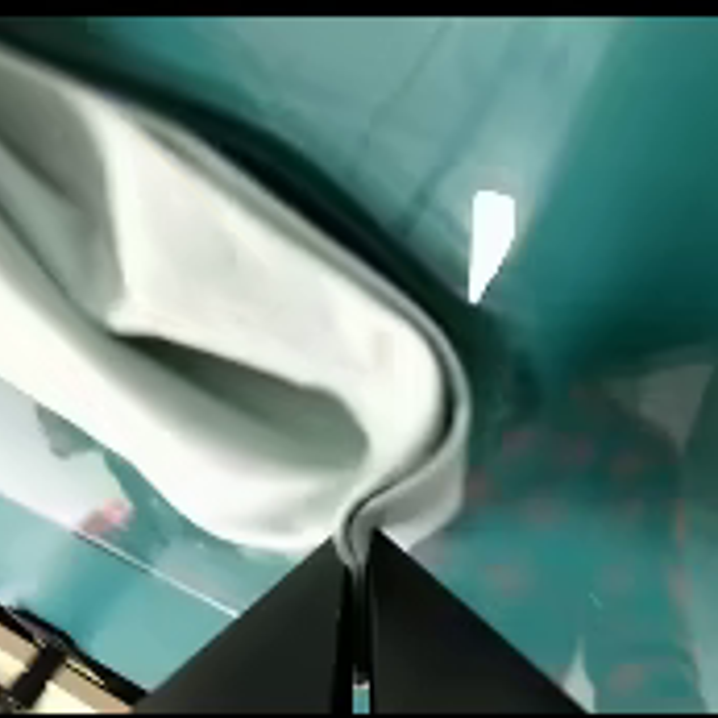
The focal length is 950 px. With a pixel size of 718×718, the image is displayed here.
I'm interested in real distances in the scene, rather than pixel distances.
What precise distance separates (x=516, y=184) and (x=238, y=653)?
7.9 cm

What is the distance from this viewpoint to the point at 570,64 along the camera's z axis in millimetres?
127

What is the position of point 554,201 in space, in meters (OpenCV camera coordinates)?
(0.029, -0.023, 0.144)

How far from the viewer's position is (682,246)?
0.14m

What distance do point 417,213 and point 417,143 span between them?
0.01 metres

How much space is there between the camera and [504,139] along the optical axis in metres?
0.14

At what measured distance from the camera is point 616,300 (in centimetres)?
15.2

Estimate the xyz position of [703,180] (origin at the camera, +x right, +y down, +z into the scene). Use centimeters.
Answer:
(4.5, -2.4, 13.1)

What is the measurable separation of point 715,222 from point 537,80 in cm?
3.1

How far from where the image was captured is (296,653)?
0.12m

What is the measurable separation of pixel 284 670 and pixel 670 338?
82mm

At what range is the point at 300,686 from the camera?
0.11 m

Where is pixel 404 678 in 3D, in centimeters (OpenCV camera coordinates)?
(0.5, 3.8, 11.0)

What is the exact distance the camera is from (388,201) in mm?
158

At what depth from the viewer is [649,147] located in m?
0.13

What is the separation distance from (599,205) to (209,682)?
86 mm

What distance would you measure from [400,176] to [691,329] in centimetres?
5.1

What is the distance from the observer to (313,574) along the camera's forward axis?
0.470 feet
